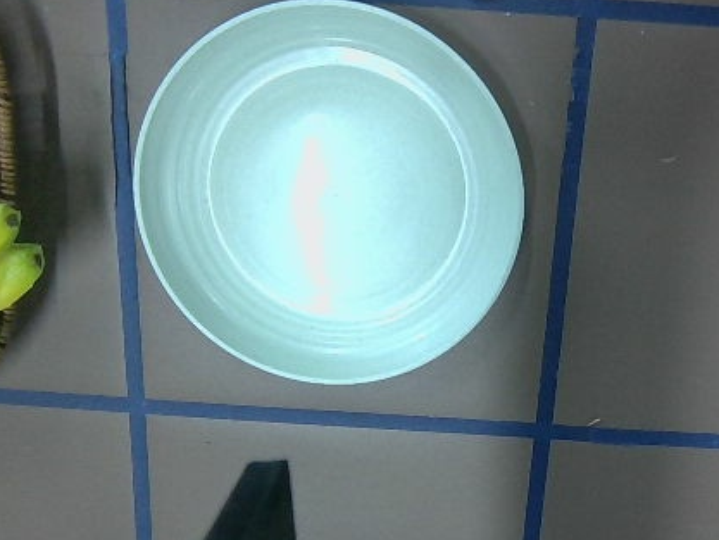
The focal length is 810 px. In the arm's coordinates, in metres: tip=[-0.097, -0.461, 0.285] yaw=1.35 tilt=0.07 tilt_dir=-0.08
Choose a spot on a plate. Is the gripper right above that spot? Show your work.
Plate: at (330, 180)
Spot straight below the gripper: (504, 211)
Error right in the picture ≈ -0.091 m
Error up in the picture ≈ 0.017 m
Picture right, in the arm's axes = (cos(yaw), sin(yaw)) = (cos(1.35), sin(1.35)) = (0.219, 0.976)
Picture up, in the arm's axes = (-sin(yaw), cos(yaw)) = (-0.976, 0.219)
Move = error right × picture right + error up × picture up = -0.091 × (0.219, 0.976) + 0.017 × (-0.976, 0.219) = (-0.037, -0.085) m
Target = tip + move = (-0.097, -0.461) + (-0.037, -0.085) = (-0.134, -0.546) m
Length of the move = √((-0.037)² + (-0.085)²) = 0.093 m
Lined up (within 0.02 m)? 0.093 ≥ 0.02, so no
